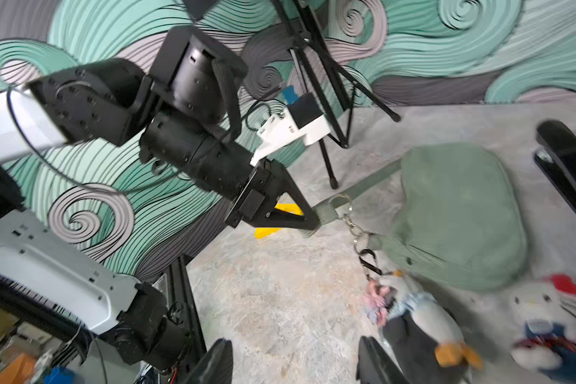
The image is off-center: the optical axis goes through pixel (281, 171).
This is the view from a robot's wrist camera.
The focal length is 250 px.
How would the fingertips need to move, in centimetres along the camera axes x right, y up, z backward, to reach the Hello Kitty plush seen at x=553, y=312? Give x, y, z. 21.5, -6.0, -10.6
